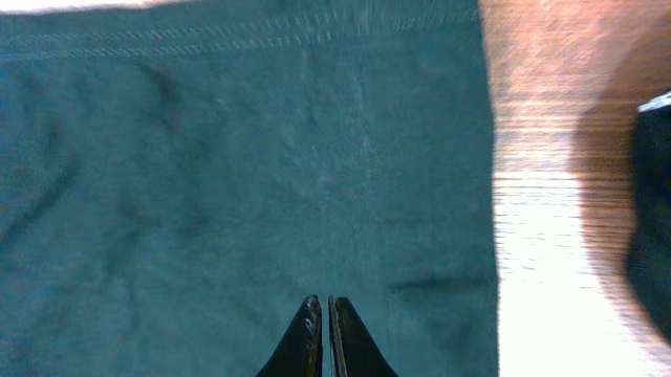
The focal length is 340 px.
**Question:** Would the gripper have to move left or right to meet the dark cloth at pixel (648,260)? Tell me briefly.
**Answer:** Right!

**Question:** Along the line the hand is pointing, how far ahead of the fingertips does the dark cloth at pixel (648,260) lie? Tell me briefly.
**Answer:** Approx. 0.026 m.

